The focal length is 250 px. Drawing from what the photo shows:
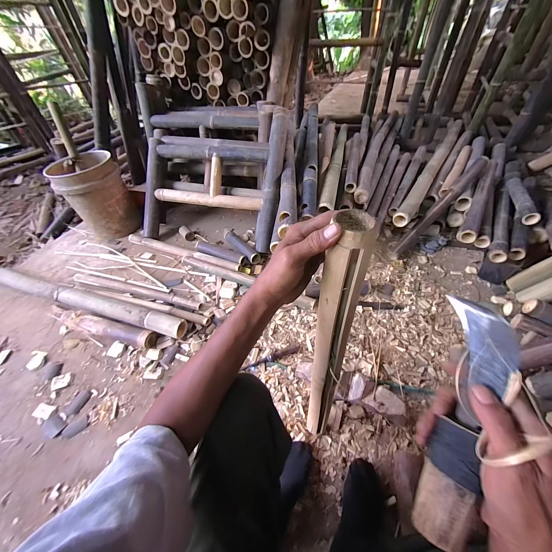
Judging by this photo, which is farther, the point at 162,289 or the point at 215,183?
the point at 215,183

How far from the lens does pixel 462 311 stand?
28.6cm

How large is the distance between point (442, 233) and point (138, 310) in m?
1.37

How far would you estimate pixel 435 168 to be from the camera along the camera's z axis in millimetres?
1368

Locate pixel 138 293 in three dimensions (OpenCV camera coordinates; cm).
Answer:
(-58.5, 7.4, 107.0)

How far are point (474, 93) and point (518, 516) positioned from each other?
276.1 cm

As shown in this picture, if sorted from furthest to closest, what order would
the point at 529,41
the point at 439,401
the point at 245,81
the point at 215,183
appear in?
the point at 529,41
the point at 245,81
the point at 215,183
the point at 439,401

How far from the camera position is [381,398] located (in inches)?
27.82

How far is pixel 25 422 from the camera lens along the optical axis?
2.444 ft

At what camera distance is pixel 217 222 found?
1.41 meters

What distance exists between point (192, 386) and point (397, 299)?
0.89 meters

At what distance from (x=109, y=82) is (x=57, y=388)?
1.57 metres

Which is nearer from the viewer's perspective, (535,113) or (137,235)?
(137,235)

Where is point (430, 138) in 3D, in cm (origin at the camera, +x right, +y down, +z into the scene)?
(107.7, -96.0, 174.9)

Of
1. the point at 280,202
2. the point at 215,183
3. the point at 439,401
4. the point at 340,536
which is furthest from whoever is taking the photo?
the point at 215,183

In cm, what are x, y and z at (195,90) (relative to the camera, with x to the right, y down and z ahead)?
(-44.8, -103.7, 140.1)

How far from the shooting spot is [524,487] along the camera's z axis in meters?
0.20

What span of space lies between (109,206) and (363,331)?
4.311 ft

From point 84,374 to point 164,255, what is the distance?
1.924 feet

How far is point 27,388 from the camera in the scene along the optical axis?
817mm

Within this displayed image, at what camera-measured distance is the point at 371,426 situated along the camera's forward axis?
70.5cm

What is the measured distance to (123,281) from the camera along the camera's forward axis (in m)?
1.11

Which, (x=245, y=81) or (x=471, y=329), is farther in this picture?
(x=245, y=81)
